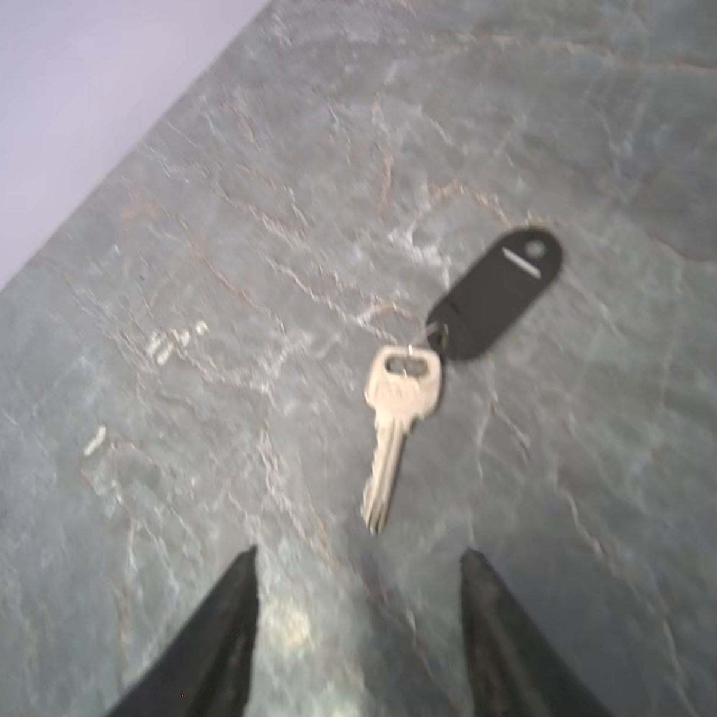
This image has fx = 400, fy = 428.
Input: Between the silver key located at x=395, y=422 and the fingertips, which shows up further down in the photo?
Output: The fingertips
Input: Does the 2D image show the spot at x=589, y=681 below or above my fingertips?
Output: Below
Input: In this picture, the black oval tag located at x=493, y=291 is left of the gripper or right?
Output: Right
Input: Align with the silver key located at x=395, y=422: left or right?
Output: Right
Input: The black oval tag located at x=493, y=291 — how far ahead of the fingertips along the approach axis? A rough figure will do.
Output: Around 6 cm
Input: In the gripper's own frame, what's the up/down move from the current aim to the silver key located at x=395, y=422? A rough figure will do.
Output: Up by 1 cm
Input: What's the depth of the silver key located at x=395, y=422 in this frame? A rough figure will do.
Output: Around 13 cm
